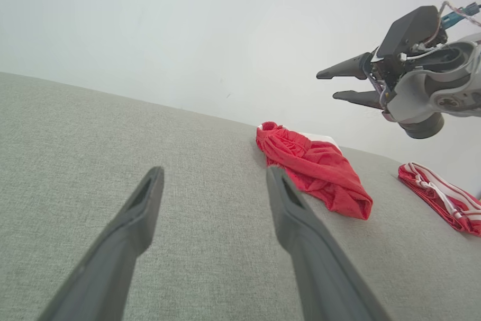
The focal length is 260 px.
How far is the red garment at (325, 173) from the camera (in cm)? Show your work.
Physical span ≈ 17.6 cm
Endpoints: (258, 128), (371, 204)
Apparent span = √((371 - 258)² + (204 - 128)²) = 136 px
Distance from the camera = focal length × physical span / apparent span = 260 × 17.6 / 136 = 33.6 cm
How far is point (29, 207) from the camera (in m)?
0.203
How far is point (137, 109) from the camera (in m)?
0.414
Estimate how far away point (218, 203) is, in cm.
26.8
